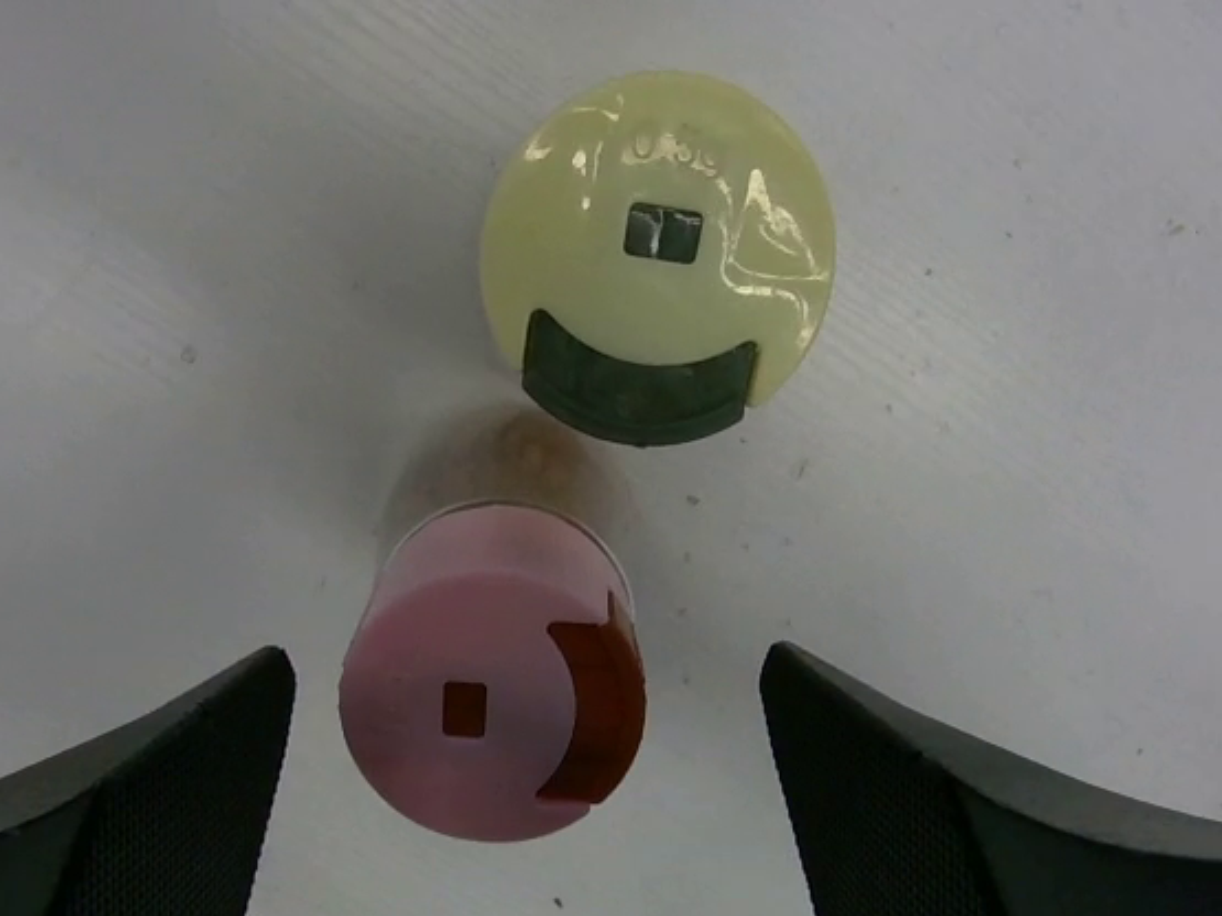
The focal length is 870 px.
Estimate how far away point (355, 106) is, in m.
0.197
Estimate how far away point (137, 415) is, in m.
0.220
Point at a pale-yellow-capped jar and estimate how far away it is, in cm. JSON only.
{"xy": [663, 252], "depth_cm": 10.7}
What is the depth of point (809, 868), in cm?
12.8
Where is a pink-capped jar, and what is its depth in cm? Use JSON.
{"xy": [487, 705], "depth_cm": 12.8}
